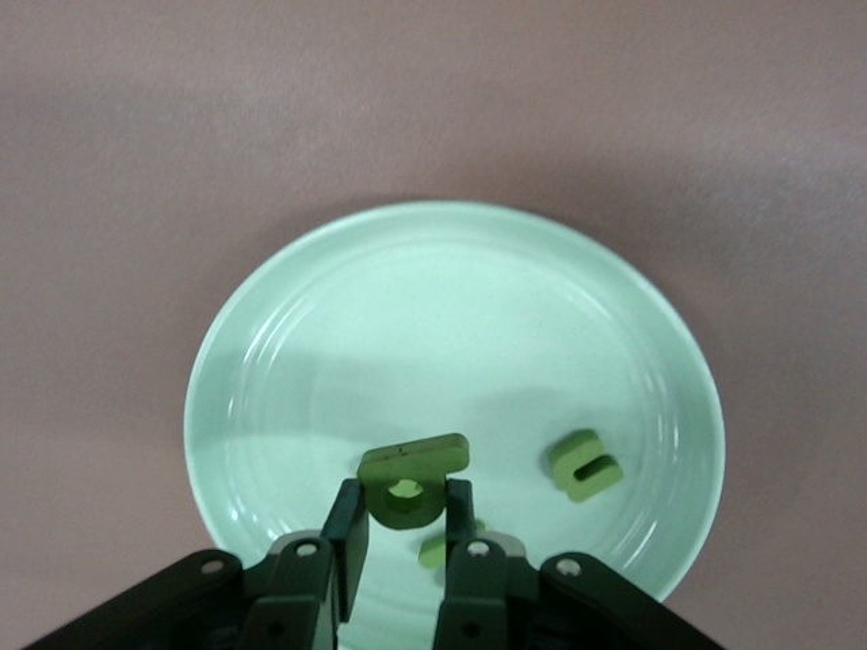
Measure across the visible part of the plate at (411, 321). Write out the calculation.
Physical span ≈ 18.5 cm
Edges: (193, 369), (719, 413)
Span in pixels = sqrt((719 - 193)^2 + (413 - 369)^2) = 528 px
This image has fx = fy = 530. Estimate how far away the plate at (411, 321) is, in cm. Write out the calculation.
Distance = focal length * physical span / span in pixels = 530 * 18.5 / 528 = 18.6 cm
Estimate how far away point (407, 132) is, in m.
0.187
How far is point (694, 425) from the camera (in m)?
0.186
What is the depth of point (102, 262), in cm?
21.0
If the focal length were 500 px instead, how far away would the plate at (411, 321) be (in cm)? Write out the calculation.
Distance = focal length * physical span / span in pixels = 500 * 18.5 / 528 = 17.5 cm
